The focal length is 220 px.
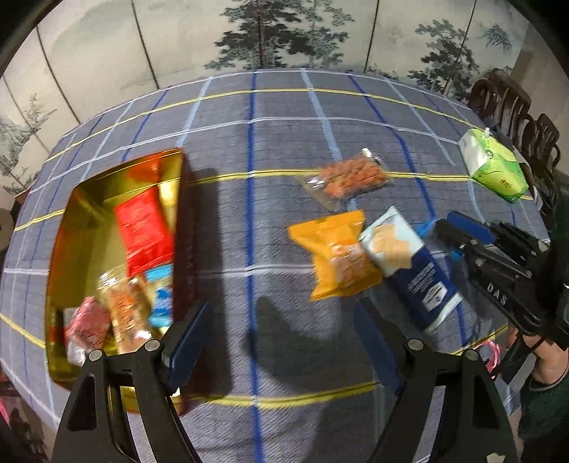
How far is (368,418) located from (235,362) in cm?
12.3

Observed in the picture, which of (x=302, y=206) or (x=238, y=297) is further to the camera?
(x=302, y=206)

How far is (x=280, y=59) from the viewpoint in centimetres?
66.9

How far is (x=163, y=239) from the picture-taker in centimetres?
18.1

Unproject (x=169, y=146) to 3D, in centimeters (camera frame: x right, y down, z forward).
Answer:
(-16.3, -13.6, 26.2)

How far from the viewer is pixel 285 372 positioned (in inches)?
5.88

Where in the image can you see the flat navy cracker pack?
(414, 271)

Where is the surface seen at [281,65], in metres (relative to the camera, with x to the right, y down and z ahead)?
(-0.009, -0.738, 0.697)

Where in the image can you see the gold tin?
[89,228]

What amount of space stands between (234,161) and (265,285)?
0.496 feet

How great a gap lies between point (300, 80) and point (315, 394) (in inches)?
19.10

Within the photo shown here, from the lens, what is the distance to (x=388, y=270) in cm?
17.2

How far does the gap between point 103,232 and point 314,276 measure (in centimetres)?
25.3

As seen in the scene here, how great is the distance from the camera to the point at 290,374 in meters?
0.149

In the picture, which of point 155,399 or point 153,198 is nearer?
point 155,399

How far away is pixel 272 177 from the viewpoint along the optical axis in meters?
0.230

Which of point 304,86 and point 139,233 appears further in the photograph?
point 304,86

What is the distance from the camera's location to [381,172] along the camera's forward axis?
213 millimetres

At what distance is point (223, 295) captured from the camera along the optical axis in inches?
6.92
